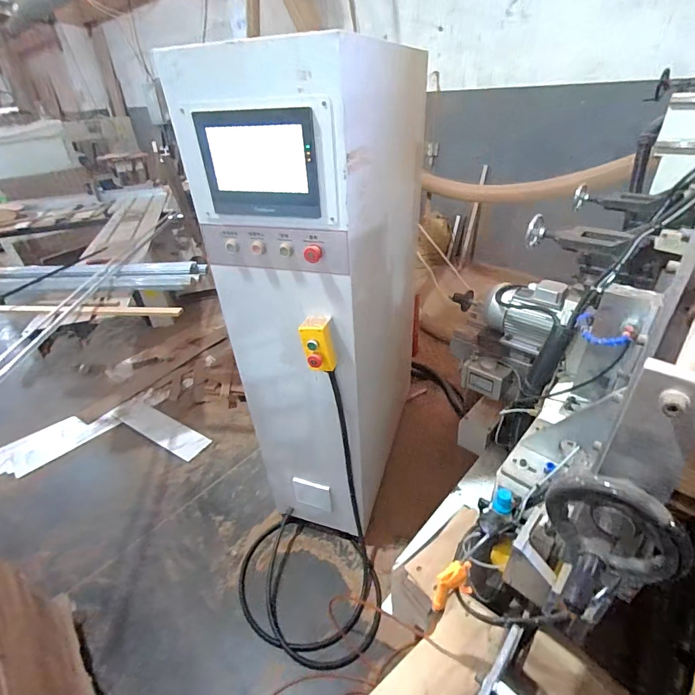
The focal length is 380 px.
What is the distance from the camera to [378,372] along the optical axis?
131.7 centimetres

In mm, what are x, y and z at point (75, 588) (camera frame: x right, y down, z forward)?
(-1015, 902, 1438)

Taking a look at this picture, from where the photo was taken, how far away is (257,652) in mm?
1256

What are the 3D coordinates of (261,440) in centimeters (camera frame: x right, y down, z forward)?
(-31.1, 33.6, 139.4)

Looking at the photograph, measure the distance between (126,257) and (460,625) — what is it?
212.2cm

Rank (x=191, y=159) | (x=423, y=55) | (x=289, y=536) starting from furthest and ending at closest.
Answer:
(x=289, y=536) > (x=423, y=55) > (x=191, y=159)

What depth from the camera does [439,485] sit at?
1649mm

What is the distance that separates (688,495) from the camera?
2.044ft

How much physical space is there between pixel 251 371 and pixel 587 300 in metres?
0.94

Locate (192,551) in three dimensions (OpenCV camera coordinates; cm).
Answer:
(-65.1, 85.9, 162.0)

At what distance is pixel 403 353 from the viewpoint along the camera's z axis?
6.498ft

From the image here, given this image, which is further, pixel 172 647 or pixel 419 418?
pixel 419 418

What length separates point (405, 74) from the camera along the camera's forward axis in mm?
1118

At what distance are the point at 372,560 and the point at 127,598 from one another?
0.93 metres

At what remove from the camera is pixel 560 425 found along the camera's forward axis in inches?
31.19

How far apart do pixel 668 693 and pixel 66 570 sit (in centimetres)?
182.9

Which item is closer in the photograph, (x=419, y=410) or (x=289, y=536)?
(x=289, y=536)

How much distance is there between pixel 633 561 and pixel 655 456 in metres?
0.09

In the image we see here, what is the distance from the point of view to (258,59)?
0.72m

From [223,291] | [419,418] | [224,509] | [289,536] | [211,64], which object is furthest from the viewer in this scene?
[419,418]

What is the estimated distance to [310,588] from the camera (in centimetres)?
142.8

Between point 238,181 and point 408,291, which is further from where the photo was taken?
point 408,291

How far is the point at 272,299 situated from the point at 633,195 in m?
1.21
